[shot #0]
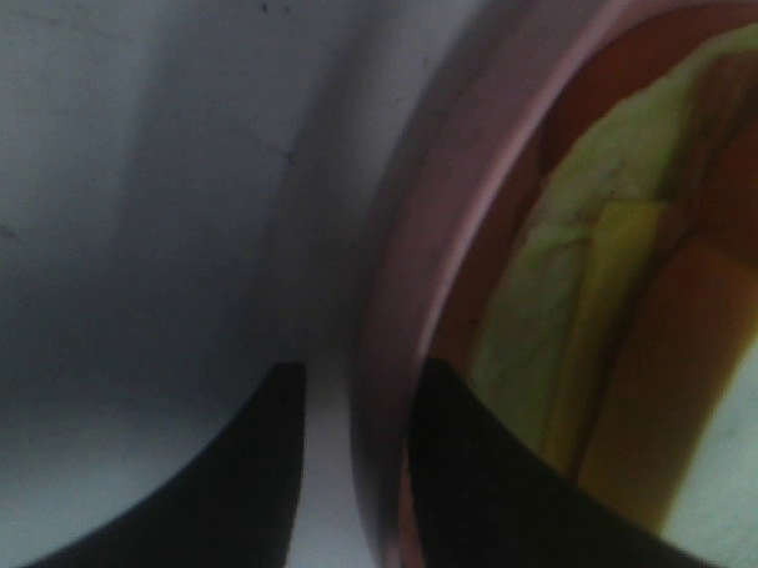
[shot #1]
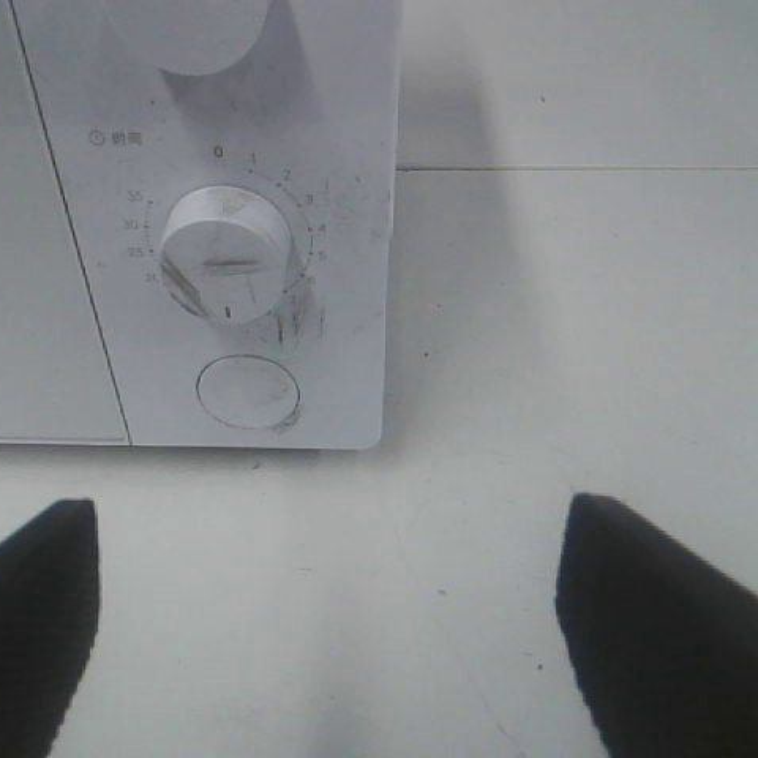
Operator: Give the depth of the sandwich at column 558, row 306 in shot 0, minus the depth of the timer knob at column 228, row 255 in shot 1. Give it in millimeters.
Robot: -105
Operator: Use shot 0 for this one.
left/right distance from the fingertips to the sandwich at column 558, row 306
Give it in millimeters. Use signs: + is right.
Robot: +35
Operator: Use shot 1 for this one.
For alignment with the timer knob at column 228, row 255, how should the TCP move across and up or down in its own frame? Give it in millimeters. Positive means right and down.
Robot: [-26, -20]
